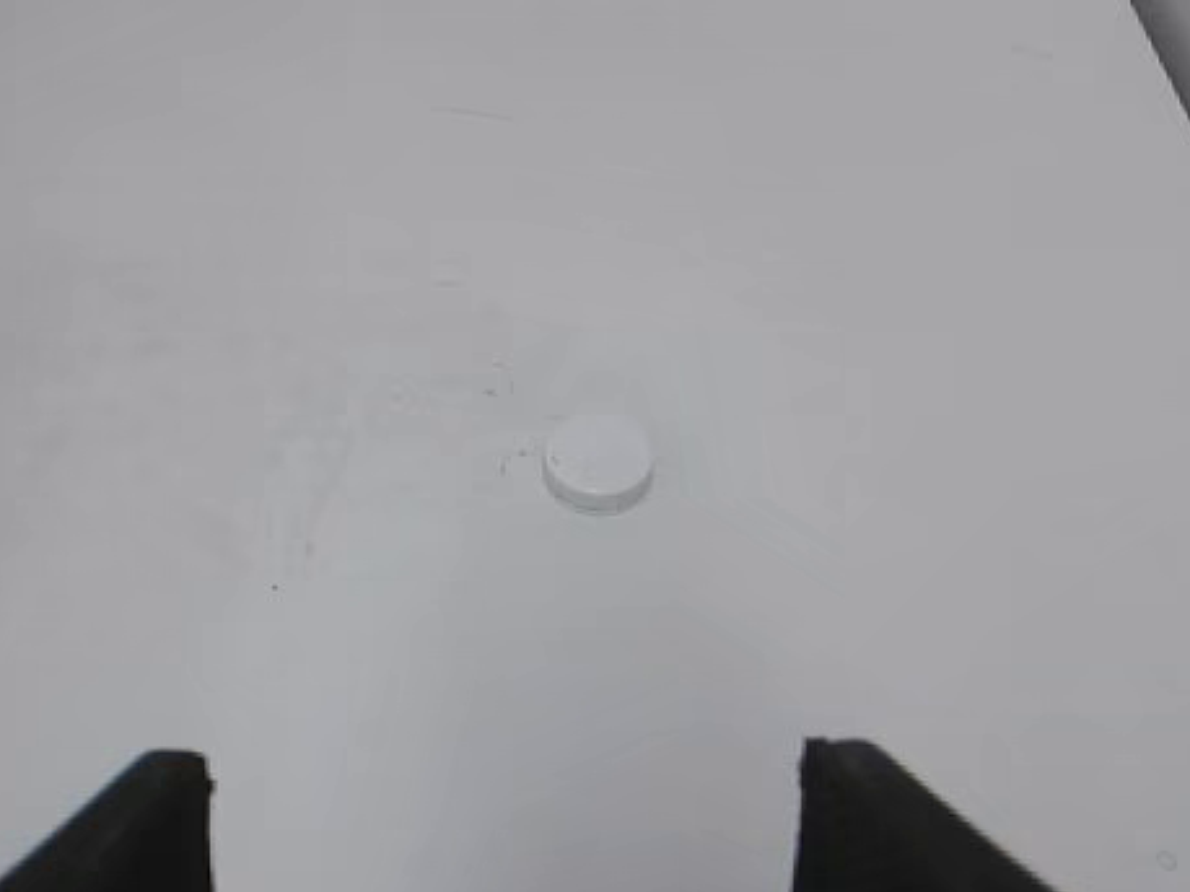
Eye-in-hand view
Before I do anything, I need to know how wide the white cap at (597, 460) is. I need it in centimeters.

3.7 centimetres

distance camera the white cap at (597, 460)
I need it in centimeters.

44.5 centimetres

